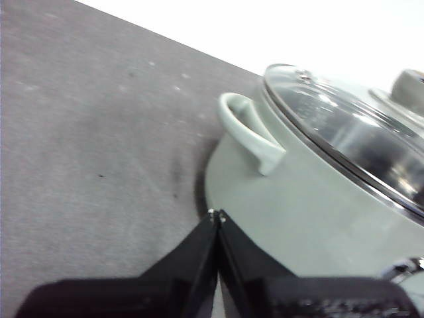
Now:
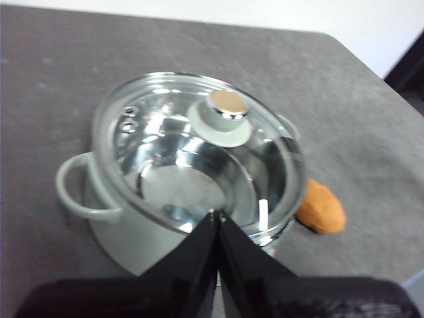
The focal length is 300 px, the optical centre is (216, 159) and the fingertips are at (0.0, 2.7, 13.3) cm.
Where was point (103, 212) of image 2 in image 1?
[267, 144]
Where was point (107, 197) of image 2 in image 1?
[269, 137]
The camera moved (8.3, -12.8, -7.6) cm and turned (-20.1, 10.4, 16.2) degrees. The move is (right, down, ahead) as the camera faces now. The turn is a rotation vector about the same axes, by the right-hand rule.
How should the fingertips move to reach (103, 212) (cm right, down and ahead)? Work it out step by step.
Match in image 1: (267, 144)
Lens distortion: small
Without the rotation = (267, 144) rotated by (20.1, -10.4, -16.2) degrees = (192, 27)
Disparity in y = 27 - 212 = -185 px
Pixels from centre = 27 - 159 = -132 px
Depth = (focal length * move down - pixels from centre * move ahead) / disparity = (300 * (-12.8) - (-132) * (-7.6)) / (-185) = (-3840 - 1003.2) / (-185) = -4843.2 / (-185) = 26.2 cm
Right of the camera = (x - centre x) * depth / focal length = (103 - 216) * 26.2 / 300 = -9.9 cm
Down from the camera = (y - centre y) * depth / focal length = (212 - 159) * 26.2 / 300 = 4.6 cm
From the fingertips = (right, down, depth) - fingertips = (-9.9, 4.6, 26.2) - (0.0, 2.7, 13.3) = (-9.9, 1.9, 12.9) cm
Between the fingers? no
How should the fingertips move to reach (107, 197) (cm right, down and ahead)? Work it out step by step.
Match in image 1: (269, 137)
Lens distortion: small
Without the rotation = (269, 137) rotated by (20.1, -10.4, -16.2) degrees = (192, 18)
Disparity in y = 18 - 197 = -179 px
Pixels from centre = 18 - 159 = -141 px
Depth = (focal length * move down - pixels from centre * move ahead) / disparity = (300 * (-12.8) - (-141) * (-7.6)) / (-179) = (-3840 - 1071.6) / (-179) = -4911.6 / (-179) = 27.4 cm
Right of the camera = (x - centre x) * depth / focal length = (107 - 216) * 27.4 / 300 = -10.0 cm
Down from the camera = (y - centre y) * depth / focal length = (197 - 159) * 27.4 / 300 = 3.5 cm
From the fingertips = (right, down, depth) - fingertips = (-10.0, 3.5, 27.4) - (0.0, 2.7, 13.3) = (-10.0, 0.8, 14.1) cm
Between the fingers? no
